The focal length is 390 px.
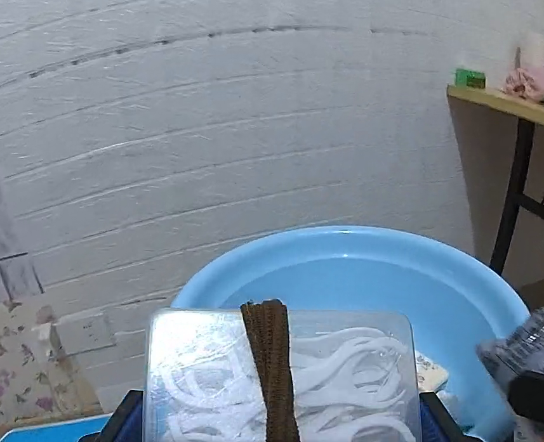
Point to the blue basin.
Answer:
(341, 267)

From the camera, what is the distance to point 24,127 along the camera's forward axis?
53.9cm

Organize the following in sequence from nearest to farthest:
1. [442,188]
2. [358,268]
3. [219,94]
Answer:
[358,268]
[219,94]
[442,188]

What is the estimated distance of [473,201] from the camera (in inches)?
35.35

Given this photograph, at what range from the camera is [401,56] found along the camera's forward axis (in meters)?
0.693

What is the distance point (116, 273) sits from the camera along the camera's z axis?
69.3 cm

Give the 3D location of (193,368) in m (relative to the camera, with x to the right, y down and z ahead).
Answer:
(-0.022, 0.039, 0.098)

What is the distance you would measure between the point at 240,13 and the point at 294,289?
482 mm

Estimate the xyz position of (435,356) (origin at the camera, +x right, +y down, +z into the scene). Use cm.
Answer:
(14.2, 11.2, 30.0)

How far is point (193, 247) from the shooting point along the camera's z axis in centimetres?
72.5

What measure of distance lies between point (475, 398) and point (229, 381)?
220 millimetres

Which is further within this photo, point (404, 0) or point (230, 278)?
point (404, 0)

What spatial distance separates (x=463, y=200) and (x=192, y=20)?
728 mm

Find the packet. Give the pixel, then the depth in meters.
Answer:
(537, 344), 0.141 meters

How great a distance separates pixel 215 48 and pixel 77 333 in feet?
1.985

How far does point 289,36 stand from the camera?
2.047 feet

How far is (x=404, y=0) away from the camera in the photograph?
0.645 metres

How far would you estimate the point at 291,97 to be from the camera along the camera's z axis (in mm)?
672

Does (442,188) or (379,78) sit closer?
(379,78)
